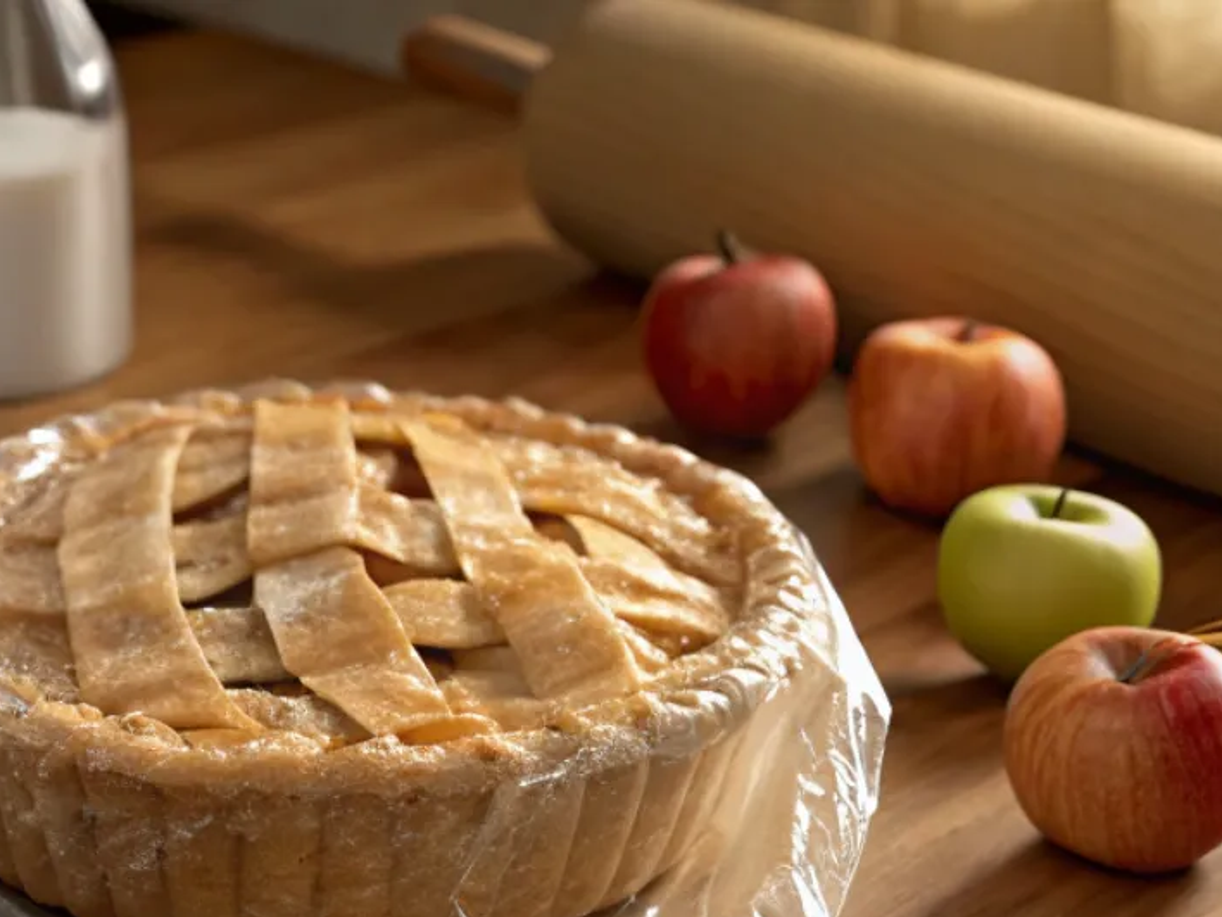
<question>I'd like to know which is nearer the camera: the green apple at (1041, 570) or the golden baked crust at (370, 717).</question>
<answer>the golden baked crust</answer>
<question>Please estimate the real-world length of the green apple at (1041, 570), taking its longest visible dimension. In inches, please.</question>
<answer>2.8 inches</answer>
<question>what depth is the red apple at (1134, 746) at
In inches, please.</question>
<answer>43.5 inches</answer>
